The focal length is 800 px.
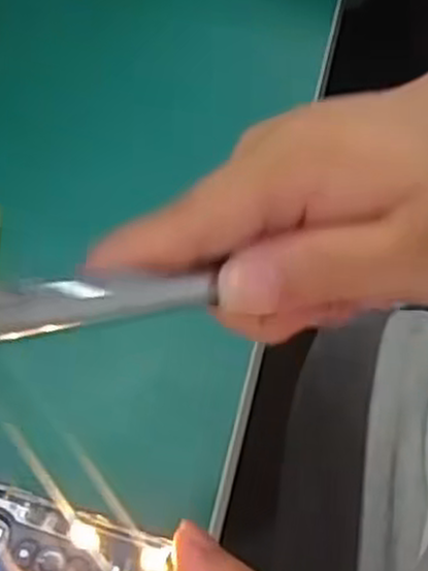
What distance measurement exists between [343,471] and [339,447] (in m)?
0.02

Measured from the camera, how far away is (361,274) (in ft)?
0.75

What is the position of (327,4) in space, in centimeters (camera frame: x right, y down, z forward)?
(7.1, -17.6, 49.0)

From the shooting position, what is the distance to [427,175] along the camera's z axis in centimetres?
22.6

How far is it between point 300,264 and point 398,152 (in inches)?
1.68

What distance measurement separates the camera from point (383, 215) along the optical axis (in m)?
0.23

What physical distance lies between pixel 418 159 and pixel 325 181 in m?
0.03

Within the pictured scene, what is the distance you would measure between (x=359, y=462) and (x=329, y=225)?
41.8cm

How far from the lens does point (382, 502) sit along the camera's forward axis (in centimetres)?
53.8

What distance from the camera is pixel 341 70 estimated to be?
2.033ft

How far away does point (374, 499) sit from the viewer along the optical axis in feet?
1.80

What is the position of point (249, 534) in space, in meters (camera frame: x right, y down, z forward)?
(0.026, 0.184, 0.603)

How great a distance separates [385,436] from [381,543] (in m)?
0.07

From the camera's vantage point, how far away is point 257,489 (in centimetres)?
61.0

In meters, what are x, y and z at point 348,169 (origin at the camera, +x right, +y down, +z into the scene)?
(0.038, -0.033, 0.222)

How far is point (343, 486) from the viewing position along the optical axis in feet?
2.01

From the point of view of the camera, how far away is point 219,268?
235mm
